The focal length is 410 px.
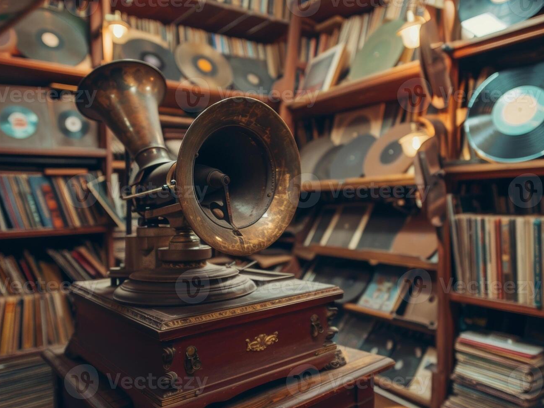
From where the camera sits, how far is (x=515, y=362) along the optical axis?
1488 millimetres

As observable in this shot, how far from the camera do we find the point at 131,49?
236 centimetres

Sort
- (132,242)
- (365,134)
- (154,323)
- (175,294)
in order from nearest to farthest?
1. (154,323)
2. (175,294)
3. (132,242)
4. (365,134)

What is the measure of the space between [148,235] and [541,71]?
1.54 m

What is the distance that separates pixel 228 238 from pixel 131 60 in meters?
0.67

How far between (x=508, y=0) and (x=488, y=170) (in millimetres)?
681

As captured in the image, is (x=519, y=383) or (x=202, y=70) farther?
(x=202, y=70)

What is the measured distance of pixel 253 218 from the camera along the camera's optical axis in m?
1.05

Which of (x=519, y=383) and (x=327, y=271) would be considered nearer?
(x=519, y=383)

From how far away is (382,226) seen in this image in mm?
2186

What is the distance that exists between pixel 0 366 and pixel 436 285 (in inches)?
75.5

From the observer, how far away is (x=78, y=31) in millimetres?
2152

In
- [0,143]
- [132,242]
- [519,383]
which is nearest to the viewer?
[132,242]

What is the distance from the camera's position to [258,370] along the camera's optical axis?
3.30ft

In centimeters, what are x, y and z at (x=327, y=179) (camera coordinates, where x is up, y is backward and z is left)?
(14, -237, -33)

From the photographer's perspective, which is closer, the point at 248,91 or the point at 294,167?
the point at 294,167

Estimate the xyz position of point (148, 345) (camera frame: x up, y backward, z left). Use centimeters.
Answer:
(-31, -90, 27)

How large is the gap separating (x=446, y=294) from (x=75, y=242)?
189cm

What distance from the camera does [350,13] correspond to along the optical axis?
8.50 ft

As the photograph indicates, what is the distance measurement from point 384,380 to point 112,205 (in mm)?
1617

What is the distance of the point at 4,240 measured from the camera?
2.05 metres

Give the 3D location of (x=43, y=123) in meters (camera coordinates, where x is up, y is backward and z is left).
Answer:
(0.40, -2.05, 1.14)

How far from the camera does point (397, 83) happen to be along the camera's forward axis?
2.06 m
